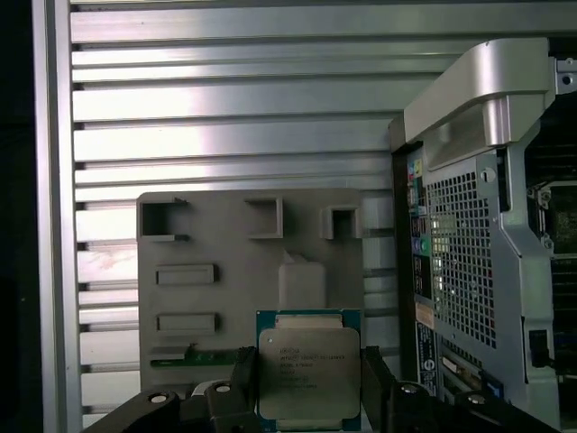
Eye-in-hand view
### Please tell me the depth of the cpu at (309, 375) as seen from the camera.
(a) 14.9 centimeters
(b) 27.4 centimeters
(a)

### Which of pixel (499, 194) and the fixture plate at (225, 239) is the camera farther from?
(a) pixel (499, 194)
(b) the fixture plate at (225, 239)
(b)

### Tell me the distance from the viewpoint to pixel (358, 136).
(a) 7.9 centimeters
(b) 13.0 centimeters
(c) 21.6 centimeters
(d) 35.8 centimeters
(d)

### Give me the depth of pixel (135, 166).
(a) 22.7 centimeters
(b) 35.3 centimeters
(b)

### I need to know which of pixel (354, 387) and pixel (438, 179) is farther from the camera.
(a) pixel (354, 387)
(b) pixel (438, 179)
(b)

